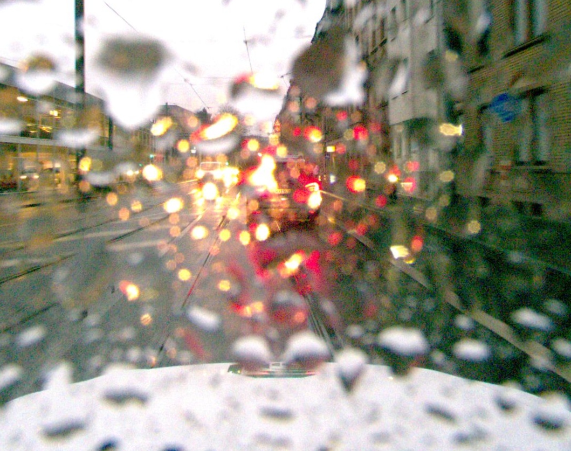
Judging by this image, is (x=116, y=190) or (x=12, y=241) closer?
(x=12, y=241)

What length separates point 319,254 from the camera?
1209cm

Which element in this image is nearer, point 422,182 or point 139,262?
point 139,262

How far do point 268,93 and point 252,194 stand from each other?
138 feet

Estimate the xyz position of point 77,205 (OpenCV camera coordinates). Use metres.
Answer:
(-11.16, -1.10, 27.40)

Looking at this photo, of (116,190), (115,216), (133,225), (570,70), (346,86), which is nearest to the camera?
(570,70)

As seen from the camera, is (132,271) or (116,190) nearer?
(132,271)

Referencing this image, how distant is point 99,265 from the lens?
8.05 m

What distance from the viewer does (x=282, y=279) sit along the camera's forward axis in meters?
12.0

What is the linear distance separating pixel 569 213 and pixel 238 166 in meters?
7.68

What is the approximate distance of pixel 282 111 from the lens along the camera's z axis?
5239 centimetres

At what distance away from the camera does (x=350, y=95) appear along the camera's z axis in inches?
1530

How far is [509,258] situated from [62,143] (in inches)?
1204

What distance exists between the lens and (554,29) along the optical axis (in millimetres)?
12228

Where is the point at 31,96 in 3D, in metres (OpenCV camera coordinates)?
(-16.16, -8.03, 31.52)

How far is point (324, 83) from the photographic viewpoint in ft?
171

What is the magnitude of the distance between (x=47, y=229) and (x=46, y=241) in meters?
2.25

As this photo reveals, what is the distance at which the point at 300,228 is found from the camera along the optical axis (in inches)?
476

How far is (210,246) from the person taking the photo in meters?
11.9

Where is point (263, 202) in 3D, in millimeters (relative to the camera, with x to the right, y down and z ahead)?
(-547, -557, 11998)

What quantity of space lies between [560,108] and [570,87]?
624 millimetres

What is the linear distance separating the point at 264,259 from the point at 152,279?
5.10 meters

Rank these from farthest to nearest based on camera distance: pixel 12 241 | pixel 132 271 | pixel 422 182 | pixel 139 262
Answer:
pixel 422 182, pixel 12 241, pixel 139 262, pixel 132 271
